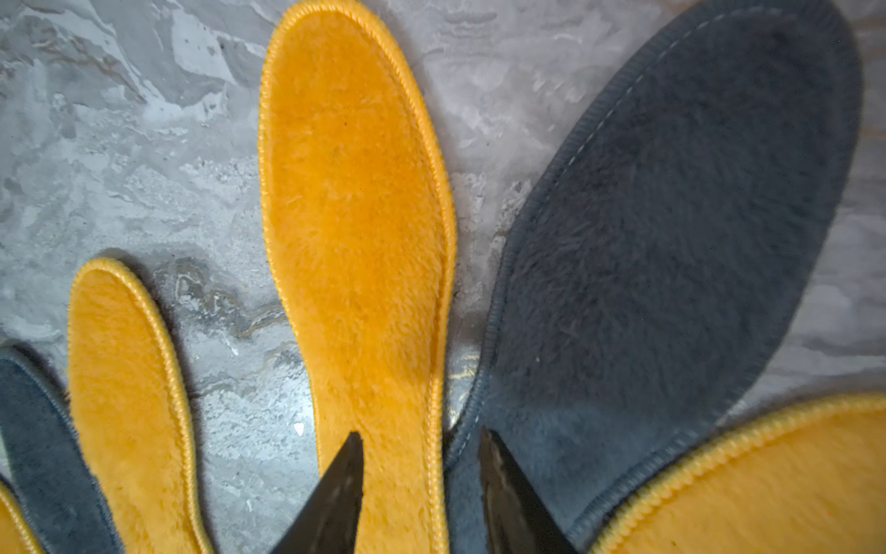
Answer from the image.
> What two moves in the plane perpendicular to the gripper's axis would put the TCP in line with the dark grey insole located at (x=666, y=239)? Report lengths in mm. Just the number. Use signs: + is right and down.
+73, -54
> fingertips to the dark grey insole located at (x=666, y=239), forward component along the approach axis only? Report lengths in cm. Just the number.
2.7
